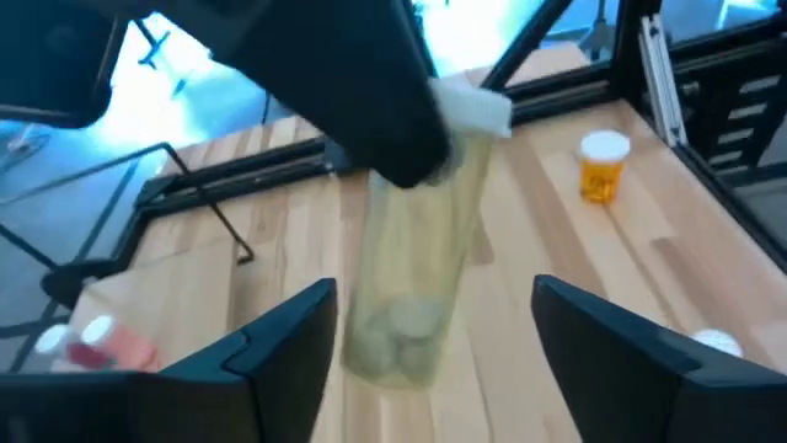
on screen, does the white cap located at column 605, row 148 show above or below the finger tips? above
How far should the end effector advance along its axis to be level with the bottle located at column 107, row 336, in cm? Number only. 19.1
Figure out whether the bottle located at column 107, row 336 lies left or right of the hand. left
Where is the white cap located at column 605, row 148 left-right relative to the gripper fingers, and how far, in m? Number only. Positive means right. 0.198
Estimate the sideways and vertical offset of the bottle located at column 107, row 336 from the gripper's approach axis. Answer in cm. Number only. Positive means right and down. (-26.3, 15.2)
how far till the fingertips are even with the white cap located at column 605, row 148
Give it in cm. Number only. 30.5
